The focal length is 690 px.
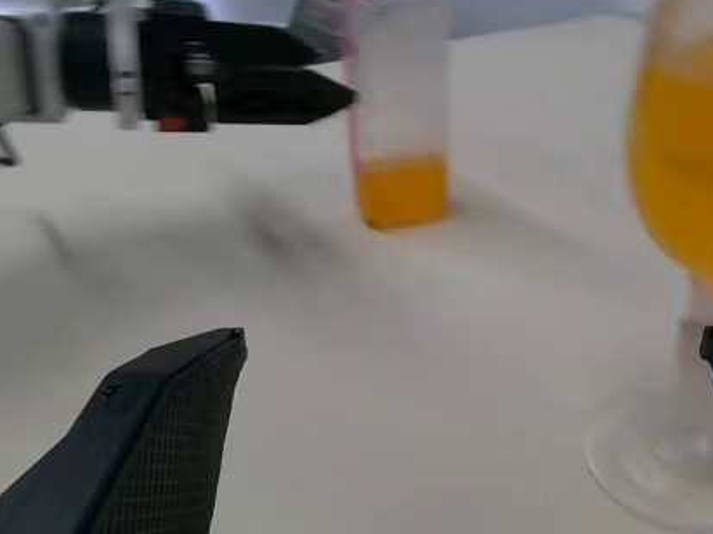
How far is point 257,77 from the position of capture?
1.142 feet

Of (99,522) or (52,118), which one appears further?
(52,118)

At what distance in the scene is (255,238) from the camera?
1.311 ft

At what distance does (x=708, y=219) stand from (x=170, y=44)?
0.844ft

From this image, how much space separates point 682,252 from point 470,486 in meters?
0.11

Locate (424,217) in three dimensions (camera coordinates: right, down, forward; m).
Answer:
(0.040, -0.029, 0.403)

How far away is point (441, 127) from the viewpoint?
379 millimetres

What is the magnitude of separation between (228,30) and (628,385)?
0.25m

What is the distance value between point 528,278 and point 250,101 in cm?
16.7

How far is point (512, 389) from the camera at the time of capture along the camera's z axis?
0.27 m

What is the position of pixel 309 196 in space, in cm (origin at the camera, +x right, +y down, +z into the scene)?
(-2.9, -4.4, 44.2)

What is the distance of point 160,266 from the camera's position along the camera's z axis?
377 millimetres

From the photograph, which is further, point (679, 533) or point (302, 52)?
point (302, 52)

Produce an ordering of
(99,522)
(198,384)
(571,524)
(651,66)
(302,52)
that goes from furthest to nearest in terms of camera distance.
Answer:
1. (302,52)
2. (571,524)
3. (651,66)
4. (198,384)
5. (99,522)

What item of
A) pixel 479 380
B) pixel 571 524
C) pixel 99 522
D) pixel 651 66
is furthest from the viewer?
pixel 479 380

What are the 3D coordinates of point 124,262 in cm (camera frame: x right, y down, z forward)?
(-12.7, -0.2, 38.3)

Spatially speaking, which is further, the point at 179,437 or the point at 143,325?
the point at 143,325

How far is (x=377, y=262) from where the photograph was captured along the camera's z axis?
14.53 inches

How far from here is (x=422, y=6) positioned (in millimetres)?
343

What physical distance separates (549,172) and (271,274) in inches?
8.16

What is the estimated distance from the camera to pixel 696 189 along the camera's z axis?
6.56 inches

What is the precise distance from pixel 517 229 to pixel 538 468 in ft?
0.60

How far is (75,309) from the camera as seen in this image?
0.35 m
